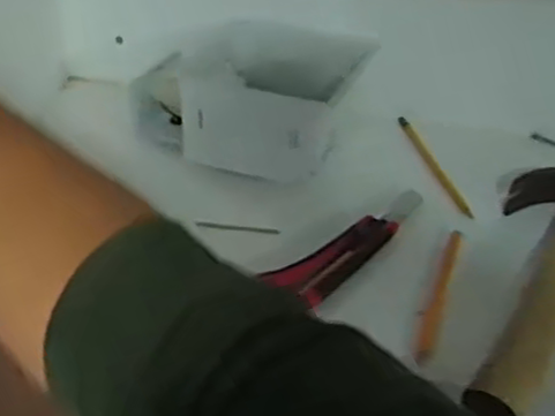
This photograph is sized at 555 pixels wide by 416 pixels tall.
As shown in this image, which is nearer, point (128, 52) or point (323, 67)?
point (323, 67)

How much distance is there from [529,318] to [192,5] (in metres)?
0.419

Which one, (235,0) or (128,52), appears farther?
(128,52)

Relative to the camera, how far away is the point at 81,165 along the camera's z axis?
1.130ft

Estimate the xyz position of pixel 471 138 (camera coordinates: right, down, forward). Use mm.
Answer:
(186, -66, 790)

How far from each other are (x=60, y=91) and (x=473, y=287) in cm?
41.9

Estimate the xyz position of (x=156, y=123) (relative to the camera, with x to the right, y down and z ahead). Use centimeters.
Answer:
(-11.6, -8.1, 78.4)

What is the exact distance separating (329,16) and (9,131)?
42.0cm

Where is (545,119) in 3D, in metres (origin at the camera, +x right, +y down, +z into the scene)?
(0.306, -0.101, 0.942)

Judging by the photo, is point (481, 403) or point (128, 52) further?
point (128, 52)

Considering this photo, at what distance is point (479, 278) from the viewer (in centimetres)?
62.4

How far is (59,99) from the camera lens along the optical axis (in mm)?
763

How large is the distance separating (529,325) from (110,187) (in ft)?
1.098

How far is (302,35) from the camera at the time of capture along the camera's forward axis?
72.0cm

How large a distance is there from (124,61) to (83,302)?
22.42 inches

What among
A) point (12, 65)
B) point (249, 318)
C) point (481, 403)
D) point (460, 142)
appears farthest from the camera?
point (460, 142)

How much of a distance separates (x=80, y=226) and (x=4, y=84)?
0.458m

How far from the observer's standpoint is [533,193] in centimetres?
68.2

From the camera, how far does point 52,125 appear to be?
29.63 inches

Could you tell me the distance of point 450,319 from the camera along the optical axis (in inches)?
25.46

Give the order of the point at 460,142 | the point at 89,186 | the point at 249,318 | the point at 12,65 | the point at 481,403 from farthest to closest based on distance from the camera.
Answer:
the point at 460,142, the point at 12,65, the point at 481,403, the point at 89,186, the point at 249,318

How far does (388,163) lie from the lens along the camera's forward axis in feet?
2.418

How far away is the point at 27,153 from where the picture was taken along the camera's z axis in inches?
12.61
